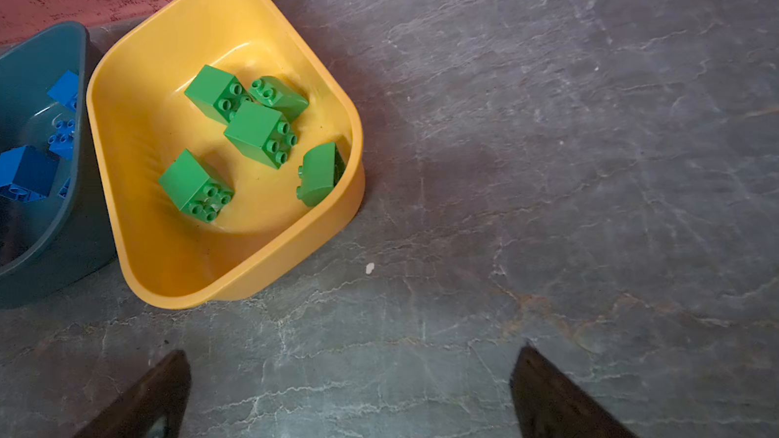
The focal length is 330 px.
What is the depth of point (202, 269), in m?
0.243
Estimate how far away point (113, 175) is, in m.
0.232
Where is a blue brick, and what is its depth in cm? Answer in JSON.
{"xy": [22, 174], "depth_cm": 31.2}
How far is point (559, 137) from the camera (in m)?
0.223
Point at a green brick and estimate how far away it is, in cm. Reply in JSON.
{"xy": [199, 193], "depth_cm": 24.4}
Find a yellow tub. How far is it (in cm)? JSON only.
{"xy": [189, 262], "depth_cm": 23.9}
